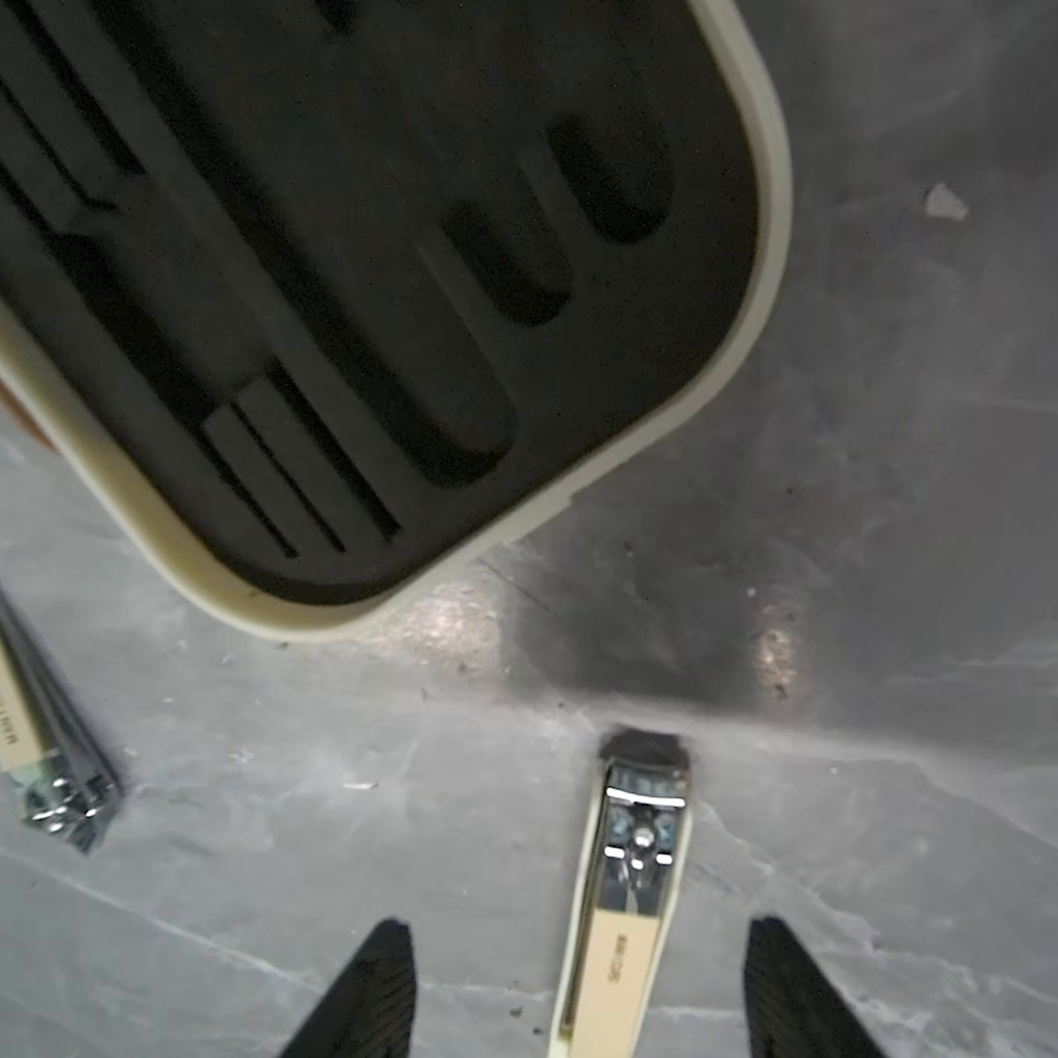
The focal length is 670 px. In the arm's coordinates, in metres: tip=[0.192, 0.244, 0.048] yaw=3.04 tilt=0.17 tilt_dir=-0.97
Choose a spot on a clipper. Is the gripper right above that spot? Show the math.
Clipper: pixel (640, 823)
Where the gripper would land: (571, 782)
Gap right in the picture ≈ 0.013 m
Gap up in the picture ≈ 0.000 m
Picture right, in the arm's axes = (cos(yaw), sin(yaw)) = (cos(3.04), sin(3.04)) = (-0.995, 0.101)
Picture up, in the arm's axes = (-sin(yaw), cos(yaw)) = (-0.101, -0.995)
Move = gap right × picture right + gap up × picture up = 0.013 × (-0.995, 0.101) + 0.000 × (-0.101, -0.995) = (-0.013, 0.001) m
New position = tip + move = (0.192, 0.244) + (-0.013, 0.001) = (0.179, 0.245) m
Distance to move = √((-0.013)² + 0.001²) = 0.013 m
Lined up (within 0.02 m)? 0.013 < 0.02, so yes
